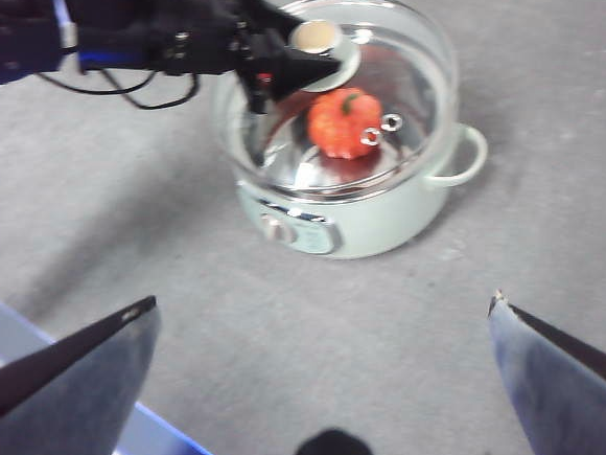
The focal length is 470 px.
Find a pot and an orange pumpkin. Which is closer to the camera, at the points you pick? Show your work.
Pot: pixel (401, 214), depth ≈ 46.0 cm
Orange pumpkin: pixel (341, 126), depth ≈ 50.6 cm
Compare the depths: 46.0 < 50.6
Closer to the camera: pot
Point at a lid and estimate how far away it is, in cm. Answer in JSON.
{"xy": [401, 63], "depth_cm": 51.7}
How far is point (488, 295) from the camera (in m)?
0.495
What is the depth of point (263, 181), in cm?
44.4
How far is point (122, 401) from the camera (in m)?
0.108
